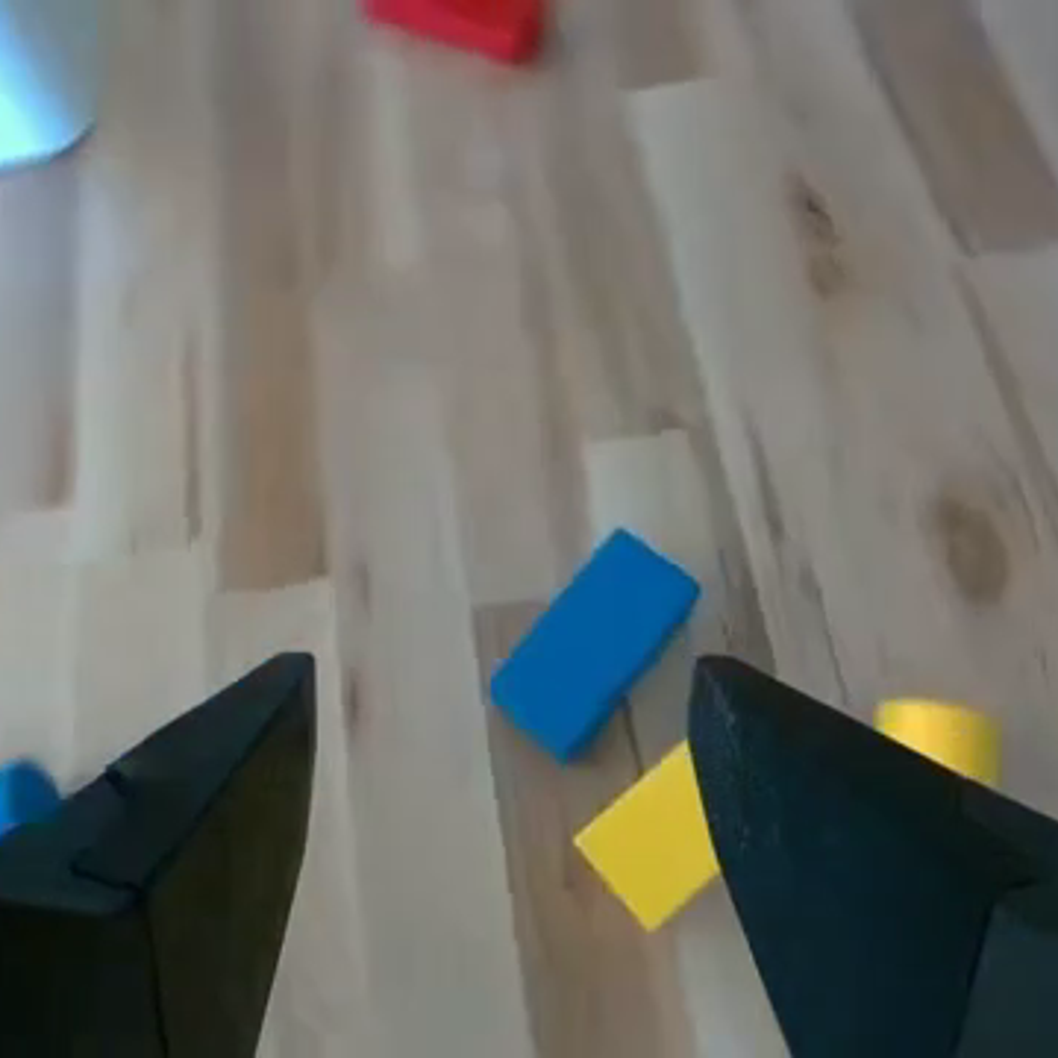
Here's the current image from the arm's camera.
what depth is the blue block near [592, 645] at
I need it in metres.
0.26
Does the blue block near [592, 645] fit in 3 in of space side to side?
yes
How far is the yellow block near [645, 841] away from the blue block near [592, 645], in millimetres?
53
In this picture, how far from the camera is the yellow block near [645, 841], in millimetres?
242
